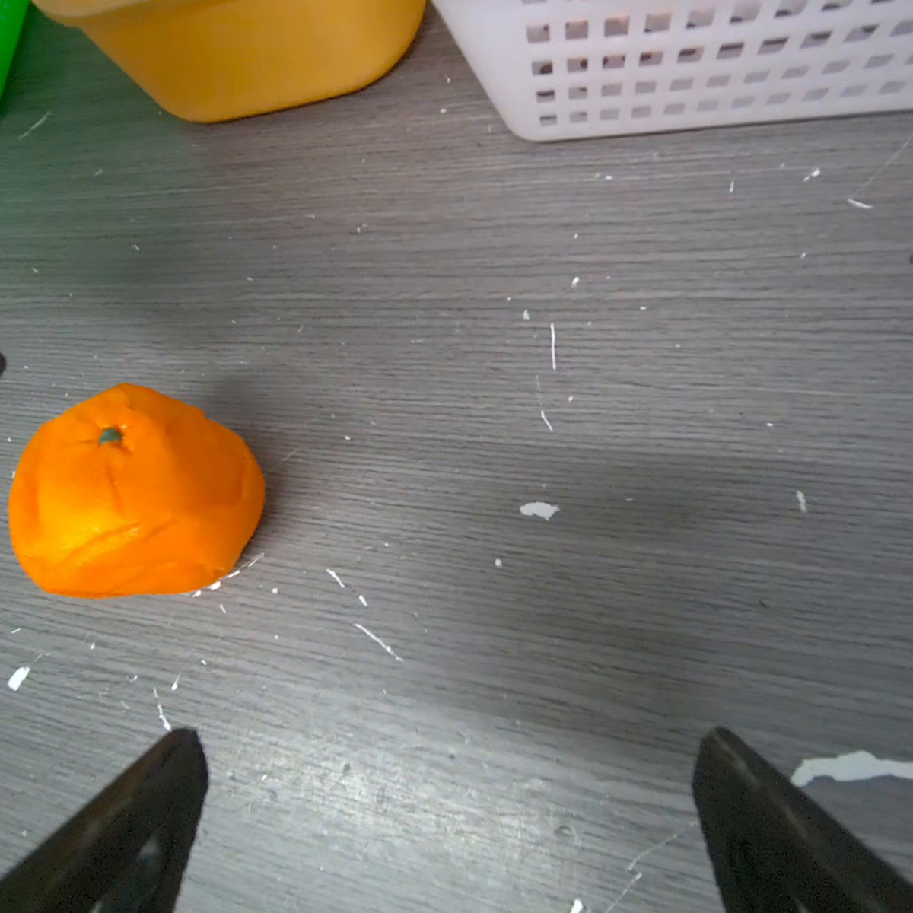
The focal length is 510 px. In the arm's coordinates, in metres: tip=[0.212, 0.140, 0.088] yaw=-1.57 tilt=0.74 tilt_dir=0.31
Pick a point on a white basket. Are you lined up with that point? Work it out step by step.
White basket: at (587, 68)
Where the gripper would land if lowered straight down: (524, 684)
Gap right in the image ≈ 0.031 m
Gap up in the image ≈ 0.168 m
Image right, in the arm's axes = (cos(yaw), sin(yaw)) = (cos(-1.57), sin(-1.57)) = (0.001, -1.000)
Image up, in the arm's axes = (-sin(yaw), cos(yaw)) = (1.000, 0.001)
Move = gap right · image right + gap up · image up = 0.031 · (0.001, -1.000) + 0.168 · (1.000, 0.001) = (0.168, -0.031) m
Goal = tip + move = (0.212, 0.140) + (0.168, -0.031) = (0.380, 0.109) m
Length of the move = √(0.168² + (-0.031)²) = 0.171 m
Lined up (within 0.02 m)? 0.171 ≥ 0.02, so no
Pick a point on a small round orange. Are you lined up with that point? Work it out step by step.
Small round orange: at (136, 499)
Where the gripper would land if lowered straight down: (524, 684)
Gap right in the image ≈ -0.100 m
Gap up in the image ≈ 0.050 m
Image right, in the arm's axes = (cos(yaw), sin(yaw)) = (cos(-1.57), sin(-1.57)) = (0.001, -1.000)
Image up, in the arm's axes = (-sin(yaw), cos(yaw)) = (1.000, 0.001)
Move = gap right · image right + gap up · image up = -0.100 · (0.001, -1.000) + 0.050 · (1.000, 0.001) = (0.050, 0.100) m
Goal = tip + move = (0.212, 0.140) + (0.050, 0.100) = (0.262, 0.240) m
Length of the move = √(0.050² + 0.100²) = 0.112 m
Lined up (within 0.02 m)? 0.112 ≥ 0.02, so no
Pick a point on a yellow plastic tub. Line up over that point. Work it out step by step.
Yellow plastic tub: at (222, 58)
Where the gripper would land if lowered straight down: (524, 684)
Gap right in the image ≈ -0.107 m
Gap up in the image ≈ 0.217 m
Image right, in the arm's axes = (cos(yaw), sin(yaw)) = (cos(-1.57), sin(-1.57)) = (0.001, -1.000)
Image up, in the arm's axes = (-sin(yaw), cos(yaw)) = (1.000, 0.001)
Move = gap right · image right + gap up · image up = -0.107 · (0.001, -1.000) + 0.217 · (1.000, 0.001) = (0.217, 0.107) m
Goal = tip + move = (0.212, 0.140) + (0.217, 0.107) = (0.429, 0.247) m
Length of the move = √(0.217² + 0.107²) = 0.242 m
Lined up to begin with (within 0.02 m)? 0.242 ≥ 0.02, so no
